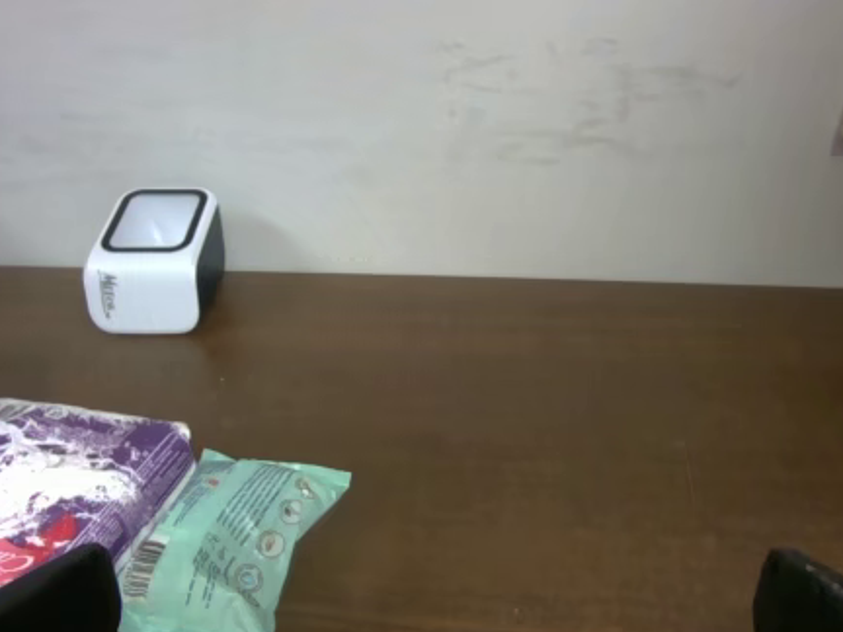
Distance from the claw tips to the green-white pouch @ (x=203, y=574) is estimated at 19 cm.
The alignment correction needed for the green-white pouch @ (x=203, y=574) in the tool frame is 9 cm to the left and 12 cm down.
